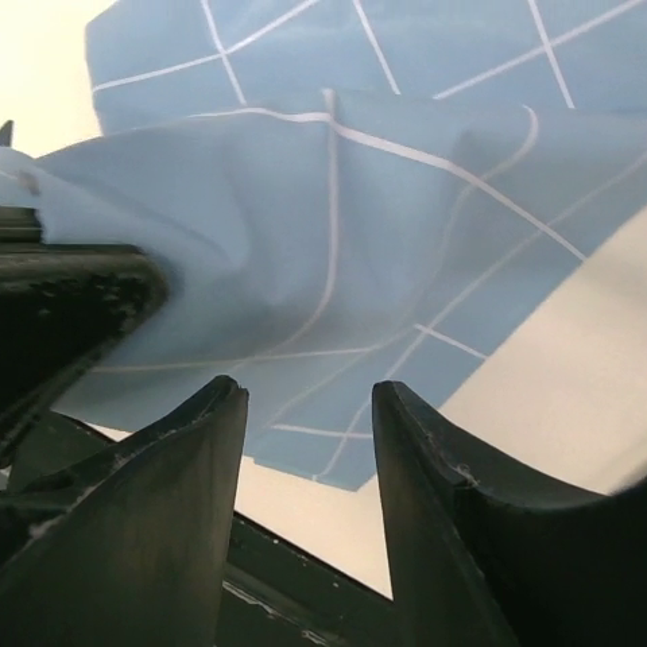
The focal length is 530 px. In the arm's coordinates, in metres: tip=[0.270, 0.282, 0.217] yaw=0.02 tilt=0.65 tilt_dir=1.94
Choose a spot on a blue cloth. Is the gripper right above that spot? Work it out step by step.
Blue cloth: pixel (518, 167)
Spot straight below the gripper: (393, 269)
Error right in the image ≈ 0.067 m
Error up in the image ≈ 0.062 m
Image right, in the arm's axes = (cos(yaw), sin(yaw)) = (cos(0.02), sin(0.02)) = (1.000, 0.020)
Image up, in the arm's axes = (-sin(yaw), cos(yaw)) = (-0.020, 1.000)
Move = error right · image right + error up · image up = 0.067 · (1.000, 0.020) + 0.062 · (-0.020, 1.000) = (0.066, 0.063) m
Target = tip + move = (0.270, 0.282) + (0.066, 0.063) = (0.336, 0.345) m
Distance to move = √(0.066² + 0.063²) = 0.091 m
Lined up (within 0.02 m)? 0.091 ≥ 0.02, so no
